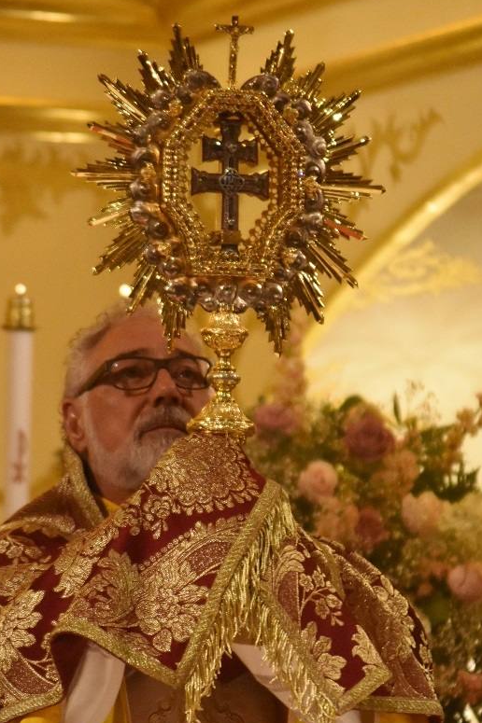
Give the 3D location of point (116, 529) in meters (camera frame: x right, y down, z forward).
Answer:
(-0.17, 0.24, 4.67)

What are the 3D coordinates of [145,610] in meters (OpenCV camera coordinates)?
(-0.13, 0.34, 4.57)

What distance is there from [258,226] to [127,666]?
28.3 inches

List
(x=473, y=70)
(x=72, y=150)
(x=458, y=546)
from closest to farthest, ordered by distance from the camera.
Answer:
(x=458, y=546) < (x=473, y=70) < (x=72, y=150)

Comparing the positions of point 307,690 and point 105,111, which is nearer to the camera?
point 307,690

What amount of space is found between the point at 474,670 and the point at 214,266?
1.68 m

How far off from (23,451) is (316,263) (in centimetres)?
272

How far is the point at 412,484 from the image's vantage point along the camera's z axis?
6135 mm

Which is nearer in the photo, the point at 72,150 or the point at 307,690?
the point at 307,690

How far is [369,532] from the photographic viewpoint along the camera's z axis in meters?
5.98

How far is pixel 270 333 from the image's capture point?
4.78m

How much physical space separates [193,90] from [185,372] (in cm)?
106

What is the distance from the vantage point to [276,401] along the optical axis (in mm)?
6391

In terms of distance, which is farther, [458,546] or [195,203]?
[195,203]

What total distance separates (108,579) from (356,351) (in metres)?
3.40

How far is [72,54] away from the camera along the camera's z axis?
29.5ft

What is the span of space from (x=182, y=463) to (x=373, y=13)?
353 cm

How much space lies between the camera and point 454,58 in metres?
7.65

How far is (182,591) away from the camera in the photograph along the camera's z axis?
4.54 meters

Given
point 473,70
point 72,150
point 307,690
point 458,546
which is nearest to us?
point 307,690

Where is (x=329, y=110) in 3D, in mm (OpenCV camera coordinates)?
(125, -356, 4748)

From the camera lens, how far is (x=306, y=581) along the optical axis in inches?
181

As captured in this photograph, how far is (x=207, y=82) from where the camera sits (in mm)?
4639
